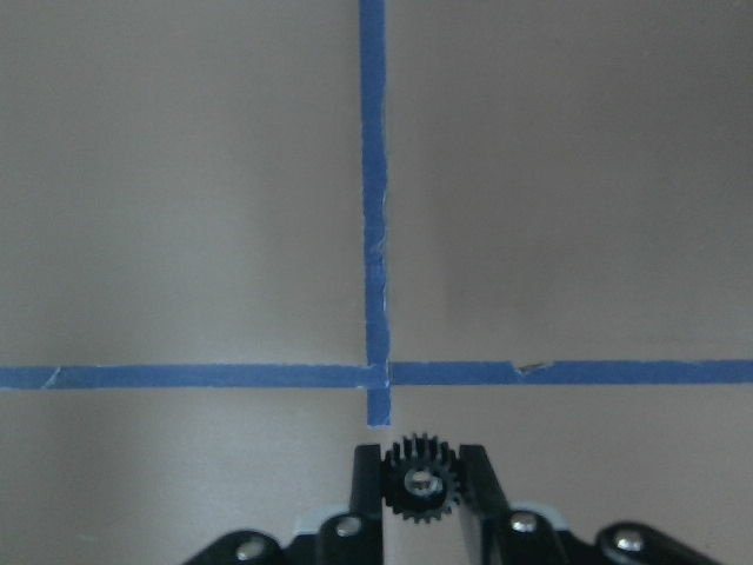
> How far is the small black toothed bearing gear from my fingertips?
1.2 centimeters.
